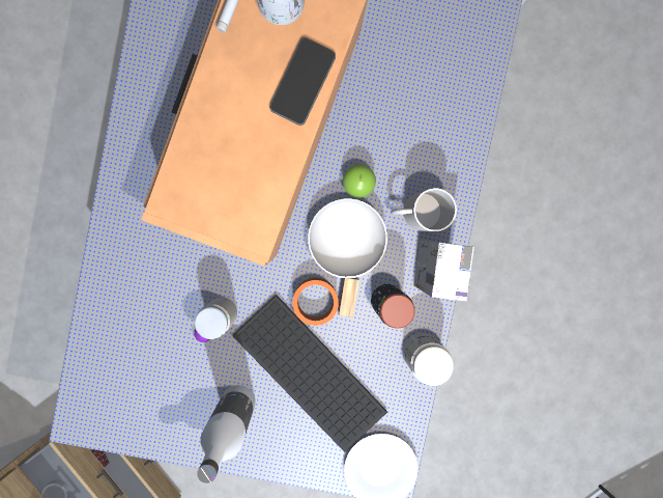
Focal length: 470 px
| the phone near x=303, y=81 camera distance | 32.5 inches |
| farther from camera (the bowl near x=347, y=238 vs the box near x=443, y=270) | the bowl |
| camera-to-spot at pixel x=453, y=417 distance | 77.1 inches |
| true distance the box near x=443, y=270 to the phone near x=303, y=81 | 16.7 inches |
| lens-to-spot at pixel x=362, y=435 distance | 40.9 inches |
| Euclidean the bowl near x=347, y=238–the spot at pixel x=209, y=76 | 16.7 inches |
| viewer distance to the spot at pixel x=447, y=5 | 39.8 inches |
